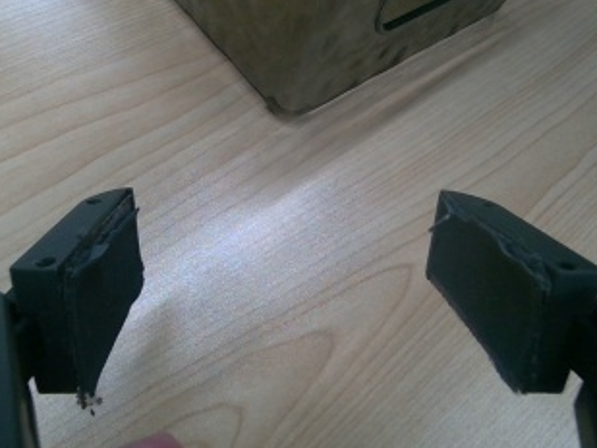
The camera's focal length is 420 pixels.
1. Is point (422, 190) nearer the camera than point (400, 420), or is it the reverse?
point (400, 420)
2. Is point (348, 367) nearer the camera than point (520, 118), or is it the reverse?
point (348, 367)
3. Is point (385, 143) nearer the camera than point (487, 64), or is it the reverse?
point (385, 143)
